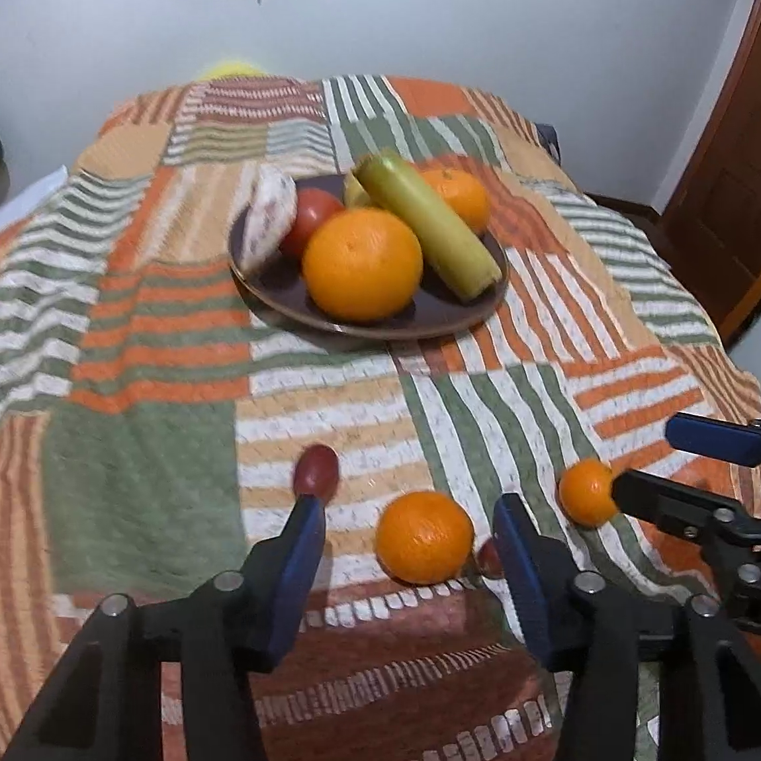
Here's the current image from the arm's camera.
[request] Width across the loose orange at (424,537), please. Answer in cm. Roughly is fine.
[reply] 4
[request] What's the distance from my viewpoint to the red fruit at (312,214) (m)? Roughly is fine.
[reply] 0.22
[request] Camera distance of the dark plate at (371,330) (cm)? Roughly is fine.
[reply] 21
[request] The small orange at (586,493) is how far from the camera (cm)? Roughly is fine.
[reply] 17
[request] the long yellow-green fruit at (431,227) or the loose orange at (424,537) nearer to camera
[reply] loose orange
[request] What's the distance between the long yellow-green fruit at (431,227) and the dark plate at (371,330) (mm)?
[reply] 75
